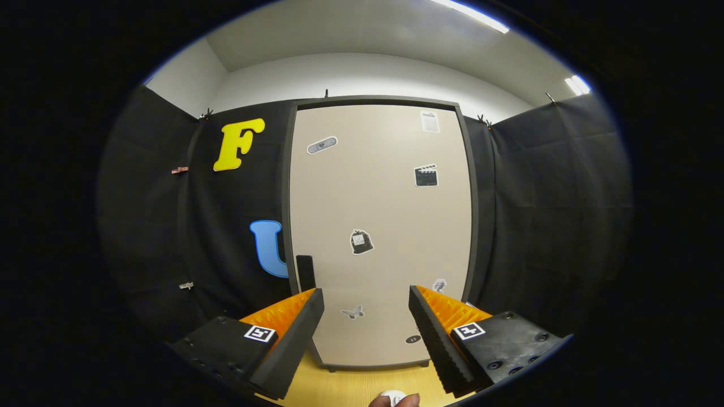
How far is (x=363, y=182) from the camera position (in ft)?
1.093

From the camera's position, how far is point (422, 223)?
0.334 meters

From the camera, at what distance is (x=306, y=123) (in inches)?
13.11

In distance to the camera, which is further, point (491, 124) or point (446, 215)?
point (491, 124)

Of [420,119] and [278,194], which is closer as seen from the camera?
[420,119]

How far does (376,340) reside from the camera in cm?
34.1

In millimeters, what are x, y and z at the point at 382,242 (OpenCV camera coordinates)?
(30, 67, 333)

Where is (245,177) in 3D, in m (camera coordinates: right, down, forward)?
(-0.589, -0.188, 0.753)

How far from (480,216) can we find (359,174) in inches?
34.52

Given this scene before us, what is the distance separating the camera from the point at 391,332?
340mm

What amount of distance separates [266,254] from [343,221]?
591 millimetres

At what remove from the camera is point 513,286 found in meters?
0.745

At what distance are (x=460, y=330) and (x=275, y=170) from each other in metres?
0.909

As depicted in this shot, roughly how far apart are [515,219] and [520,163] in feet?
1.216

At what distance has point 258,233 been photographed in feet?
2.384

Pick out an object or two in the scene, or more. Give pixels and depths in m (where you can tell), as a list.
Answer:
- dark vertical handle [305, 271]: 0.327 m
- shoe cabinet [379, 169]: 0.334 m
- light wooden floor [350, 387]

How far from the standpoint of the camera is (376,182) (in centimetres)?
33.3

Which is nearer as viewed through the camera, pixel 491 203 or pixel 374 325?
pixel 374 325
